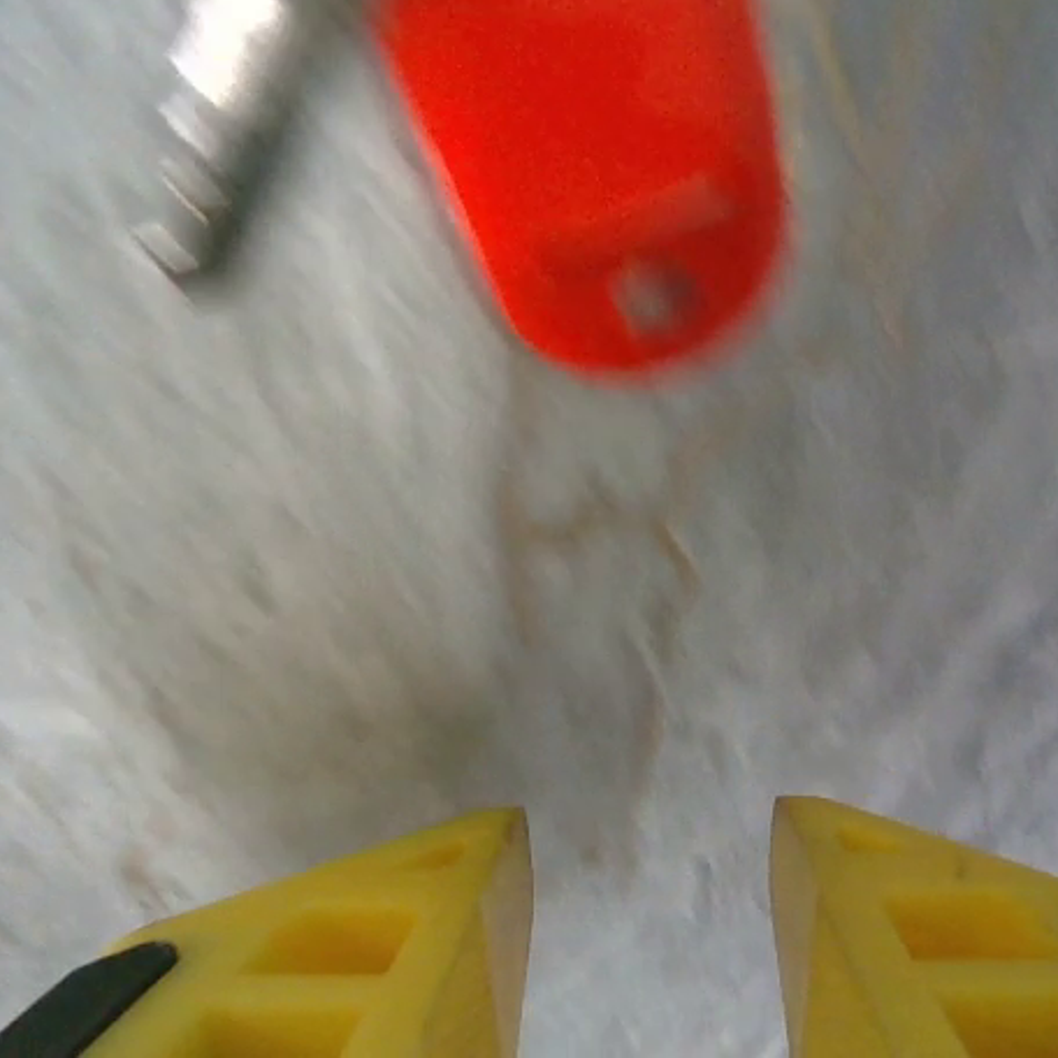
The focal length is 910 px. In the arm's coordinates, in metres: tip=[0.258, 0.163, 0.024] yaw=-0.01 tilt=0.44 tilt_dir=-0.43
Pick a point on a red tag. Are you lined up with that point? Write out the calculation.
Red tag: at (585, 84)
Going straight down, the gripper lands at: (613, 765)
Error right in the image: about -0.001 m
Error up in the image: about 0.071 m
Image right, in the arm's axes = (cos(yaw), sin(yaw)) = (cos(-0.01), sin(-0.01)) = (1.000, -0.010)
Image up, in the arm's axes = (-sin(yaw), cos(yaw)) = (0.010, 1.000)
Move = error right * image right + error up * image up = -0.001 * (1.000, -0.010) + 0.071 * (0.010, 1.000) = (0.000, 0.071) m
Target = tip + move = (0.258, 0.163) + (0.000, 0.071) = (0.258, 0.234) m
Distance to move = sqrt(0.000^2 + 0.071^2) = 0.071 m
Lined up (within 0.02 m)? 0.071 >= 0.02, so no
